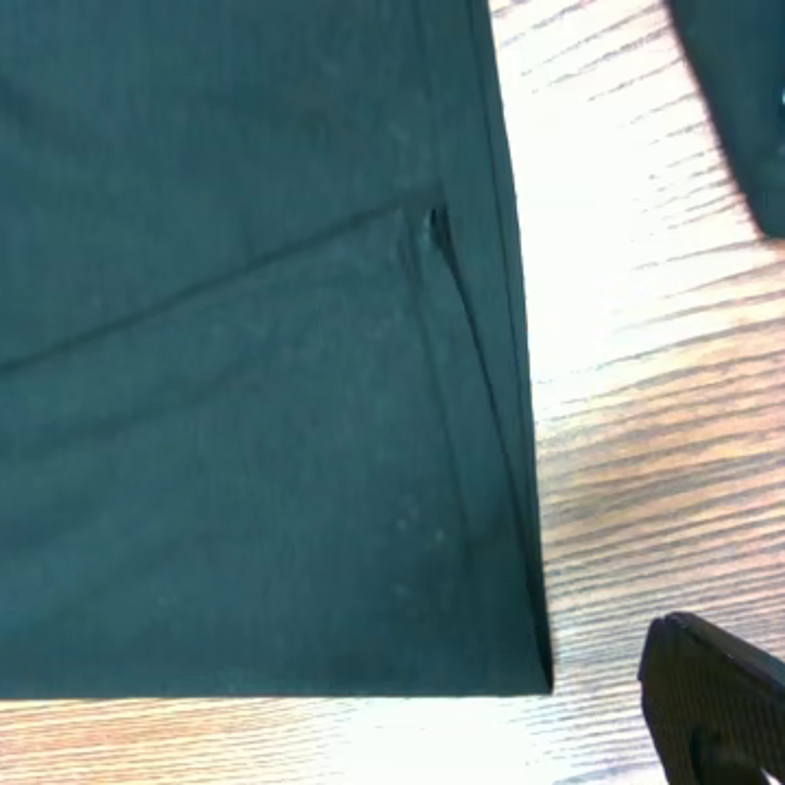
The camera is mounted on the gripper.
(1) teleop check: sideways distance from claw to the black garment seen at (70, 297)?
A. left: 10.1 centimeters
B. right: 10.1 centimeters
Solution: A.
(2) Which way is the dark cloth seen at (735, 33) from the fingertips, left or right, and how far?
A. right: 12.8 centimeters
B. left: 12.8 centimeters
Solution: A.
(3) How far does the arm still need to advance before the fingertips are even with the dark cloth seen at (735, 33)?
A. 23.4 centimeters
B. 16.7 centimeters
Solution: B.
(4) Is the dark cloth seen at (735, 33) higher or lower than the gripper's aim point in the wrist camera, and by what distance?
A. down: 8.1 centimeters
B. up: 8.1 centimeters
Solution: B.
